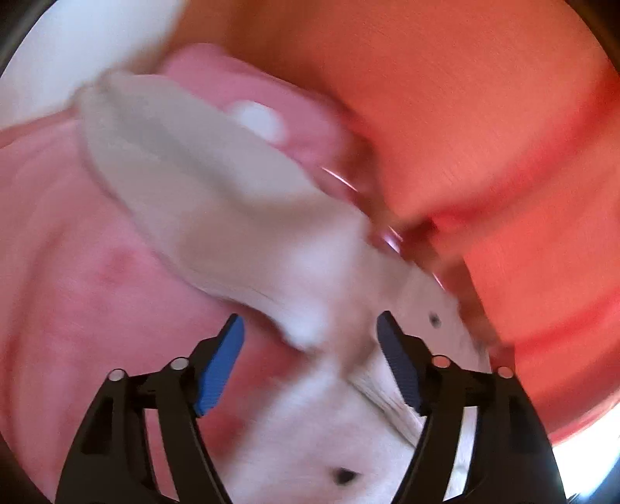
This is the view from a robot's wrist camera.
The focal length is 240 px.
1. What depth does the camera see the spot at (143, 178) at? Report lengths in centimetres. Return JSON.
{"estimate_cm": 15.8}
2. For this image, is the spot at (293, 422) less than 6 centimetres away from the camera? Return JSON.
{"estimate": false}
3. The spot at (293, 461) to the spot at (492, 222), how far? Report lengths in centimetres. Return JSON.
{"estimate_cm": 33.9}
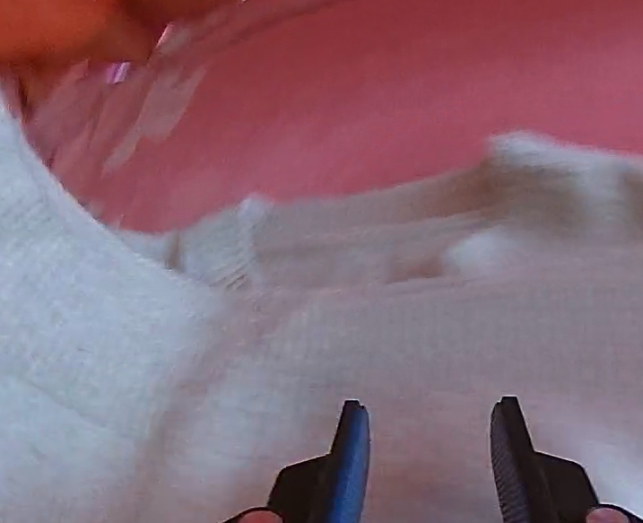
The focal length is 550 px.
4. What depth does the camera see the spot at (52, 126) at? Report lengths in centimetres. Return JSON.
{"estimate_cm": 48.5}
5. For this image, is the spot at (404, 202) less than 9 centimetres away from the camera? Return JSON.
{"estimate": false}
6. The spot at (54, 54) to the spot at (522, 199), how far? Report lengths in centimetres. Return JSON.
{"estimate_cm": 41.6}
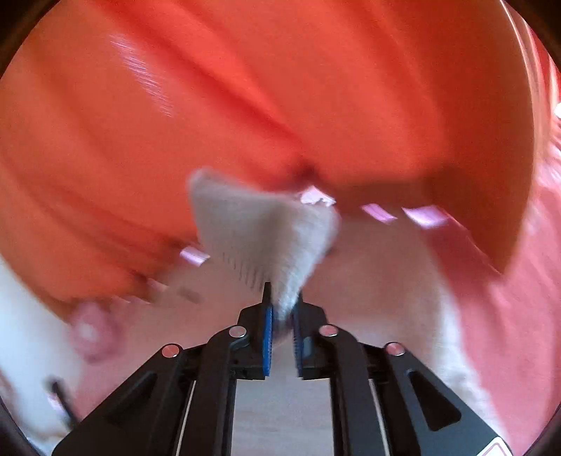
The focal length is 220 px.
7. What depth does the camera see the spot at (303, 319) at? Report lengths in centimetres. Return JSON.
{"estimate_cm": 9.3}
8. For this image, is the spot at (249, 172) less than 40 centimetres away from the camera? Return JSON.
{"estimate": true}
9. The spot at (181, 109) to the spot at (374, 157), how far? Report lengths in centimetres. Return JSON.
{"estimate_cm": 17.9}
